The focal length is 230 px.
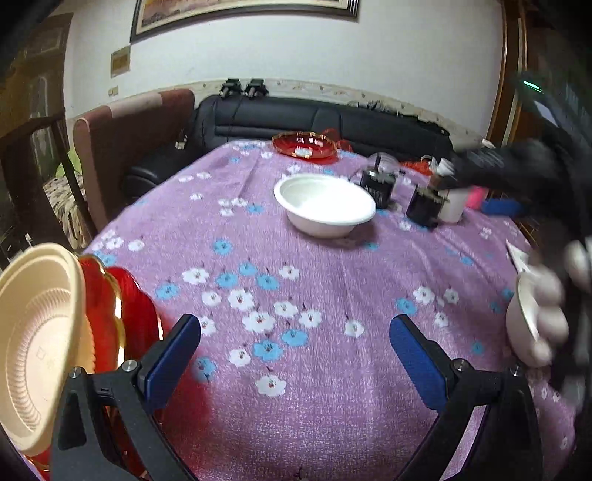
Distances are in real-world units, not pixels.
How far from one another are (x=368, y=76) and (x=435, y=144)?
65.3 cm

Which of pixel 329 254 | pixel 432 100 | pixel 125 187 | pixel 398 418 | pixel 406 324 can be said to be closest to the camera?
pixel 406 324

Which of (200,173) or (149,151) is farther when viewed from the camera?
(149,151)

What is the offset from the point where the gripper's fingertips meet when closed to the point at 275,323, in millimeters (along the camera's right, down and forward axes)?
(-17, 29, 57)

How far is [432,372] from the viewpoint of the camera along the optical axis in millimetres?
65

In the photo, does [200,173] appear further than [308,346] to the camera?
Yes

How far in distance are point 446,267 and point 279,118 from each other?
4.267 ft

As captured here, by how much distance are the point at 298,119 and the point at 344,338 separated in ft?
4.44

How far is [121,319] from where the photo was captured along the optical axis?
0.09 metres

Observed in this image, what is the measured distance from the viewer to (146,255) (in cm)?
22.2

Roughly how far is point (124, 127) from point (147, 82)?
98.5 cm

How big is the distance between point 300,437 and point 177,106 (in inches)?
68.98

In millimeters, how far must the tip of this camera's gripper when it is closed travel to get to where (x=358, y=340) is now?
88

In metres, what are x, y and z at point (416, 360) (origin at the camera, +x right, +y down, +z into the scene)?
(0.052, 0.048, 0.080)

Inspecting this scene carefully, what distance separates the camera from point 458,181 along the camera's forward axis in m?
0.15

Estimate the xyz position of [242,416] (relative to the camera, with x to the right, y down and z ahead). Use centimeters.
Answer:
(-3.6, 11.6, 12.4)

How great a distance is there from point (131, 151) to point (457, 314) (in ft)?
4.88

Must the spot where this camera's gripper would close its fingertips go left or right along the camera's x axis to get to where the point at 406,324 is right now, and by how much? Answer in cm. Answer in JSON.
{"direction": "right", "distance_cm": 5.3}

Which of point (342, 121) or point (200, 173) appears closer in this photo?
point (200, 173)

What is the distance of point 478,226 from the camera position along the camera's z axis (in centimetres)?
38.9

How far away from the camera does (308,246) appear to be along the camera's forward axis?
0.883ft

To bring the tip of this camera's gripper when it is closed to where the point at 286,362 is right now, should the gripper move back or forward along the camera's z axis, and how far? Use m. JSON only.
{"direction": "forward", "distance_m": 0.031}

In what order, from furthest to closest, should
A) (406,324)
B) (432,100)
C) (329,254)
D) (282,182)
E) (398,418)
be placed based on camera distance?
(432,100), (282,182), (329,254), (398,418), (406,324)

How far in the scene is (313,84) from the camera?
1.26 metres

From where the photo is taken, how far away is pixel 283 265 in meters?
0.24

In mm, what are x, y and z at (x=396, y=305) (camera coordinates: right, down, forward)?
(105, 58, 216)

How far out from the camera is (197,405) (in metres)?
0.12
